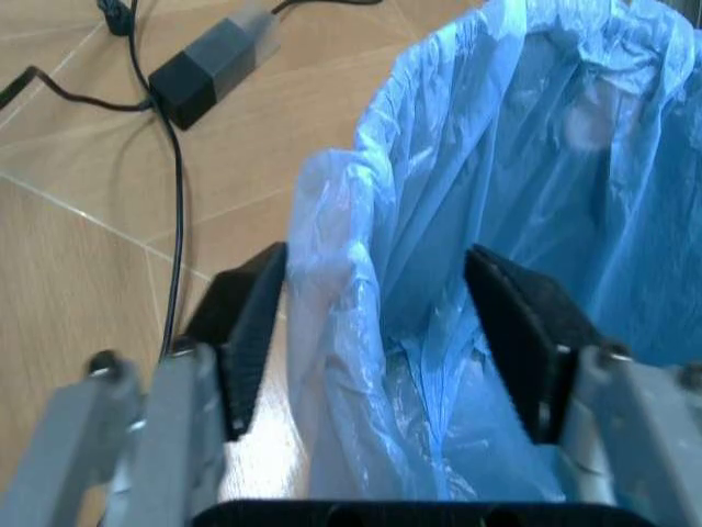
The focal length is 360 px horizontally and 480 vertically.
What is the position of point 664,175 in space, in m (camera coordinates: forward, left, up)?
(0.184, -0.164, 0.035)

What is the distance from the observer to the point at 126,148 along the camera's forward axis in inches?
15.74

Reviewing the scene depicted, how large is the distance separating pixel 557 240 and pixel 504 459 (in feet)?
0.530

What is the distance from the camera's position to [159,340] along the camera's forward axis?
331 mm

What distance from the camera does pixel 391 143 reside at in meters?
0.140

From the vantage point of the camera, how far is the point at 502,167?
0.212 meters

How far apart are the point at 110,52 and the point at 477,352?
0.518 m

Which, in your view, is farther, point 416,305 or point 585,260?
point 416,305

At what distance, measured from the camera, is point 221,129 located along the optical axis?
1.408 feet

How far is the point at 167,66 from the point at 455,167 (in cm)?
37.4

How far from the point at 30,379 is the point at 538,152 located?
416 millimetres

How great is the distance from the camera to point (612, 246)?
0.678 feet

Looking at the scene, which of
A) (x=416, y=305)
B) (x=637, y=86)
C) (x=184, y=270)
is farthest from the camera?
(x=184, y=270)

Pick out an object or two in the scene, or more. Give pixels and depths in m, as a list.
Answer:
- crinkly translucent blue plastic bag [514, 198]: 0.225 m

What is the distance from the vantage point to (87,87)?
1.396 ft

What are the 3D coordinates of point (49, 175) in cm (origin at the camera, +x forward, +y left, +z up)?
(37.6, 31.9, 7.1)

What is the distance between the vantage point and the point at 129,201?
377 mm

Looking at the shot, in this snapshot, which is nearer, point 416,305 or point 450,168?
point 450,168
